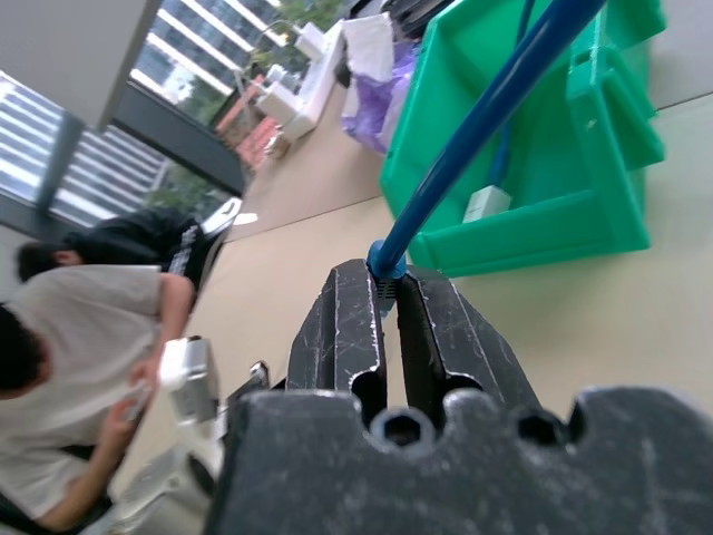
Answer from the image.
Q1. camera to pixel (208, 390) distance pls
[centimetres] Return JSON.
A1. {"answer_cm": 25.9}

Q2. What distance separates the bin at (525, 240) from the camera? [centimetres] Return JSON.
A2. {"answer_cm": 21.6}

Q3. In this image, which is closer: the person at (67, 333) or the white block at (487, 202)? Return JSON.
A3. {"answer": "white block"}

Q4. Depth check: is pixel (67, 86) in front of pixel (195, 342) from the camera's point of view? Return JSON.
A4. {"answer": false}

